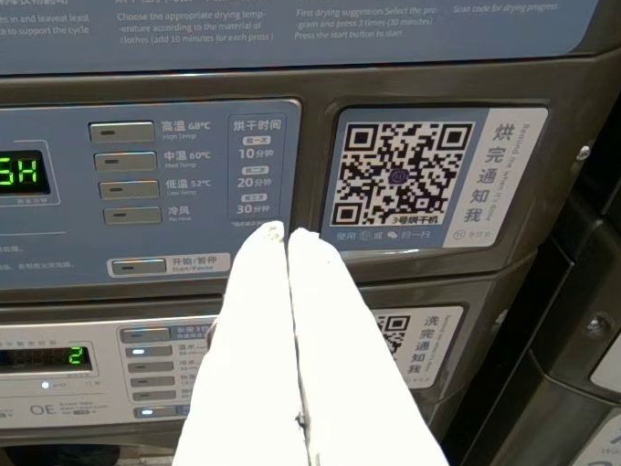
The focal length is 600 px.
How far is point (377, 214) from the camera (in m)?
0.312
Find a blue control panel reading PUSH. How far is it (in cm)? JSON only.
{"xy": [45, 196], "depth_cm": 27.8}
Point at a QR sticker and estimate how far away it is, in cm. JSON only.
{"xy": [402, 158], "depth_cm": 28.9}
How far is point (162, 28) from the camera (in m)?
0.229
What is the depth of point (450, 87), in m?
0.262
